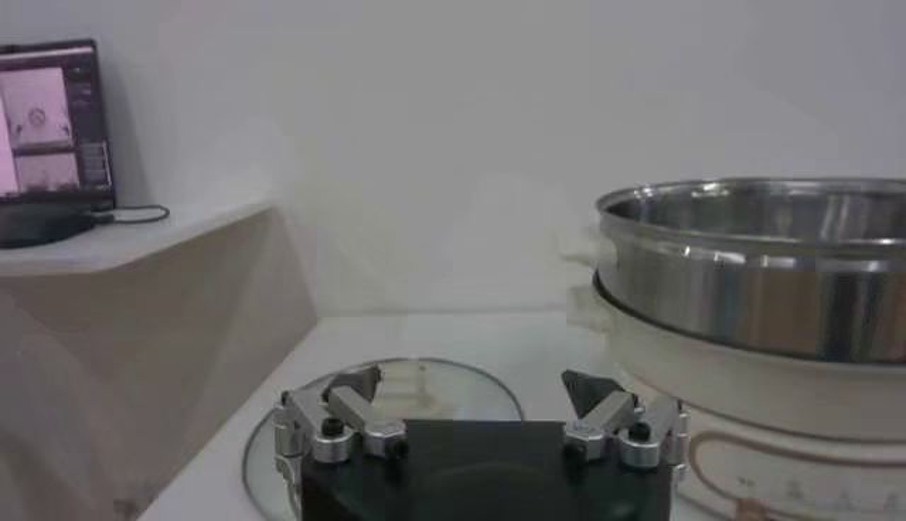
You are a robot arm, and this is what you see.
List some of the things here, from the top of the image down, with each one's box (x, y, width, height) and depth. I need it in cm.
- black computer monitor: [0, 41, 115, 169], 73.3 cm
- stainless steel steamer pot: [597, 178, 309, 186], 27.2 cm
- white electric cooker: [570, 286, 336, 235], 31.1 cm
- glass lid: [243, 358, 281, 163], 56.2 cm

